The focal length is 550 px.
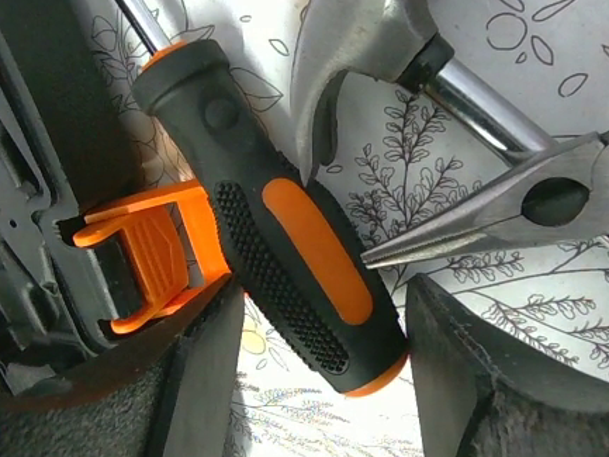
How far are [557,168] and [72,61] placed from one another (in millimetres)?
116

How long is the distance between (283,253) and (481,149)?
0.170 ft

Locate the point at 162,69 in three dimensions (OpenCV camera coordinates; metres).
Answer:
(-0.033, -0.037, 0.127)

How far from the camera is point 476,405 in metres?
0.076

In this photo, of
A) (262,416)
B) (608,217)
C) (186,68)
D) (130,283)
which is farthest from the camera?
(262,416)

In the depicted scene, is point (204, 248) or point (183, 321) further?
point (204, 248)

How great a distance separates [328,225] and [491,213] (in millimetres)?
37

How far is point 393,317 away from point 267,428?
98mm

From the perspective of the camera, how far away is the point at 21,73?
0.125 meters

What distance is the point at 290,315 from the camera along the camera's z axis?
0.424 ft

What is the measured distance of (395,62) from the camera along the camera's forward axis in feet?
0.360

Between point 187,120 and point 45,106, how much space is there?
34 millimetres

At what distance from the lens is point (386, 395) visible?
0.174 metres

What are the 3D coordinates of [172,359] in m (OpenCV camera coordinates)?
(-0.021, 0.021, 0.088)

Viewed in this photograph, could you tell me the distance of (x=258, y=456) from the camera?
0.712 feet

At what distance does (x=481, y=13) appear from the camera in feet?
0.371

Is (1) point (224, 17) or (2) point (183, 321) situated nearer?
(2) point (183, 321)

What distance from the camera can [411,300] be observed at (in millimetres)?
132

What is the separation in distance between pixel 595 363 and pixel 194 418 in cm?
10.4

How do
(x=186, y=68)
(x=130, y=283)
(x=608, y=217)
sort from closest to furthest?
1. (x=608, y=217)
2. (x=186, y=68)
3. (x=130, y=283)

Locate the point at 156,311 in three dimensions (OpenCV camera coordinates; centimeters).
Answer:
(-4.1, 2.3, 15.6)

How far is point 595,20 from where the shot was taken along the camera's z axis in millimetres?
105

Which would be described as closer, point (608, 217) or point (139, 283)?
point (608, 217)
